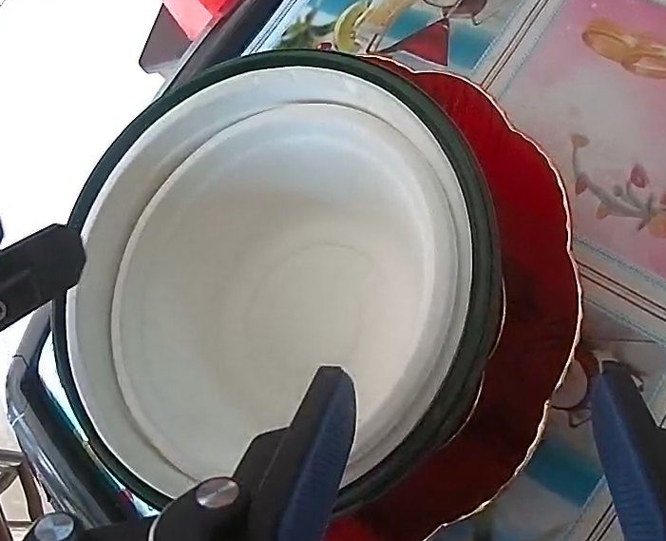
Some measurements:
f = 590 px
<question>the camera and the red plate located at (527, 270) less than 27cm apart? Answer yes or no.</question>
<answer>yes</answer>
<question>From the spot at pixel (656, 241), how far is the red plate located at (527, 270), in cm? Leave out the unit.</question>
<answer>6.8</answer>
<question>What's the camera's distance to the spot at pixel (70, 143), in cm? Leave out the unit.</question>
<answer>165.1</answer>
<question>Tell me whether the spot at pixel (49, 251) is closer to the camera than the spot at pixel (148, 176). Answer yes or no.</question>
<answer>yes</answer>
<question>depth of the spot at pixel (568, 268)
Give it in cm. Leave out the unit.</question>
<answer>17.5</answer>
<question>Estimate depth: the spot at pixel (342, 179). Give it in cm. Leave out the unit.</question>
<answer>20.8</answer>
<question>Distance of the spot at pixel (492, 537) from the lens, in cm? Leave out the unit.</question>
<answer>20.2</answer>
